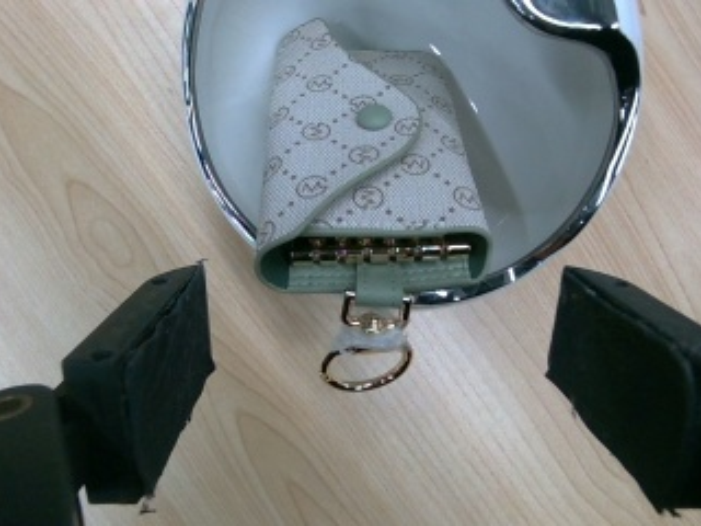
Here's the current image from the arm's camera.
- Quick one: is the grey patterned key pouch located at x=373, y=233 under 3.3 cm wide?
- no
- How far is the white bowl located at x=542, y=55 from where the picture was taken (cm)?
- 14.7 cm
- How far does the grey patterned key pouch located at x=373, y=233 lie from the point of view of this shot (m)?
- 0.123 m
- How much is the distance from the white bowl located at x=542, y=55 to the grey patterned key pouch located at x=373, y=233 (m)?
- 0.082 m
